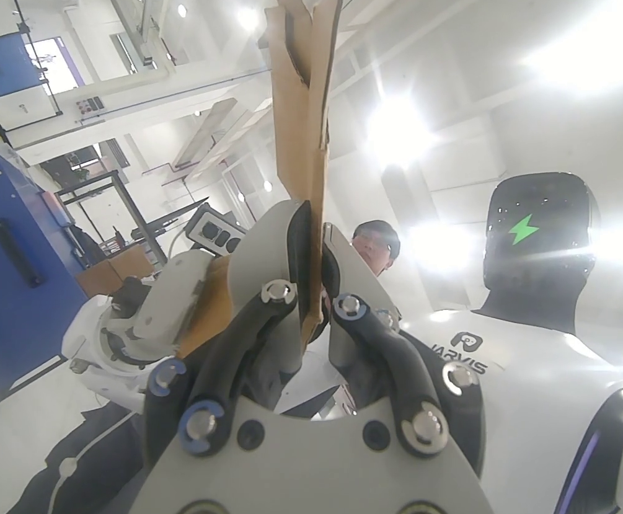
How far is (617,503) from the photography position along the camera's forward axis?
0.849 feet

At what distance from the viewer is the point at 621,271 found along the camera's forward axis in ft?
11.704

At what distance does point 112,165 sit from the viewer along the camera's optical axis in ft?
21.450

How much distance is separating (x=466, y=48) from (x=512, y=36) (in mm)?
598

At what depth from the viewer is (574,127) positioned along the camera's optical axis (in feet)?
11.191

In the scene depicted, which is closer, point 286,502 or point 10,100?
point 286,502

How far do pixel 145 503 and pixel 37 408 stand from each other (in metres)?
2.581

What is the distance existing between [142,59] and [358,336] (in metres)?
7.565

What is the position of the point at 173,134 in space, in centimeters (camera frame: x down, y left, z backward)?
(-302.9, 345.2, -713.8)

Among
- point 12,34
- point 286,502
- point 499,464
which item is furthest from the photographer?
point 12,34

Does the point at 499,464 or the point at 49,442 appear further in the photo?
the point at 49,442

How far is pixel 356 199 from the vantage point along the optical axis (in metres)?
6.428

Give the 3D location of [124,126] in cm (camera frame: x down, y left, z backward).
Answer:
(-251.8, 364.3, -551.8)

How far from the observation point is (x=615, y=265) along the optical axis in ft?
11.816

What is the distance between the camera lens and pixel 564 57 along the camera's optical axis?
3.128m

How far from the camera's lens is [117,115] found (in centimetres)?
516.5

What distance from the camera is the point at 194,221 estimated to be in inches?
11.26

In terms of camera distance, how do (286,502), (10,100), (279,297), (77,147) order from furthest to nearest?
(77,147)
(10,100)
(279,297)
(286,502)

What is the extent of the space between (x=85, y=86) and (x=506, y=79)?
6794mm

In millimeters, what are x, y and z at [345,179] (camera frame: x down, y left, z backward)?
(-1710, -756, -6447)

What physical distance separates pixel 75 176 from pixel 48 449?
6.297 metres

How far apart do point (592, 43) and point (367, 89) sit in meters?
3.320

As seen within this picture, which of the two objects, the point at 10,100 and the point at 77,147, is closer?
the point at 10,100
